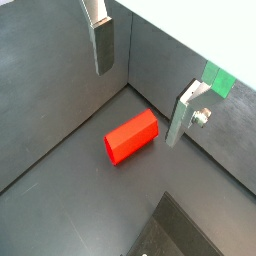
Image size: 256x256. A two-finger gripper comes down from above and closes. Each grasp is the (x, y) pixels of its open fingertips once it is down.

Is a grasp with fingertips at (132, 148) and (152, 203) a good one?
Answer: No

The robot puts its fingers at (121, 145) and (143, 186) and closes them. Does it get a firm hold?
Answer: No

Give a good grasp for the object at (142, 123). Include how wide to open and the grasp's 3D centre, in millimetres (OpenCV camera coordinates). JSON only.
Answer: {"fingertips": [[112, 129], [128, 176]], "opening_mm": 86, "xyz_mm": [-9, 32, 307]}

